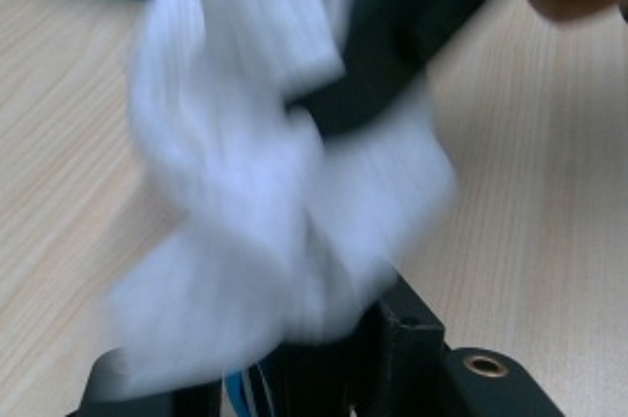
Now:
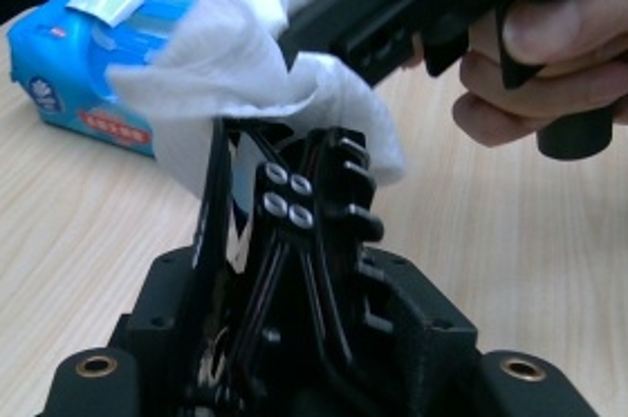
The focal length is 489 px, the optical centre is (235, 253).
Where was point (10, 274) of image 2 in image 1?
[2, 114]
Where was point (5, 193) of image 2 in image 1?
[0, 42]
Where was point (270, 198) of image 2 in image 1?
moved
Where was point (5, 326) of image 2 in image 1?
out of view
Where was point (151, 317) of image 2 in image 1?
on the gripper
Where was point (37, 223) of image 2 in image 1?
[35, 67]
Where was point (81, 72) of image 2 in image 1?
out of view
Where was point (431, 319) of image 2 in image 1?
on the gripper
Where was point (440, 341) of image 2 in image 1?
on the gripper
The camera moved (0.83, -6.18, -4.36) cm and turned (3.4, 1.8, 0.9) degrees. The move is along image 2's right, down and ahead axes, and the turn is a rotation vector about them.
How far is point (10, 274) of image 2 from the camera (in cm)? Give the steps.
In image 1: (2, 114)
Lens distortion: small
With the camera's turn undone = (2, 114) rotated by (-3.4, -1.8, -0.9) degrees = (-15, 147)
Disparity in y = 147 - 274 = -127 px
Pixels from centre = 147 - 253 = -106 px
Depth = (focal length * move down - pixels from centre * move ahead) / disparity = (489 * (-6.18) - (-106) * (-4.36)) / (-127) = (-3022.02 - 462.16) / (-127) = -3484.18 / (-127) = 27.4 cm
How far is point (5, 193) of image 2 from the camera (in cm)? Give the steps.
In image 1: (0, 42)
Lens distortion: small
With the camera's turn undone = (0, 42) rotated by (-3.4, -1.8, -0.9) degrees = (-16, 76)
Disparity in y = 76 - 193 = -117 px
Pixels from centre = 76 - 253 = -177 px
Depth = (focal length * move down - pixels from centre * move ahead) / disparity = (489 * (-6.18) - (-177) * (-4.36)) / (-117) = (-3022.02 - 771.72) / (-117) = -3793.74 / (-117) = 32.4 cm
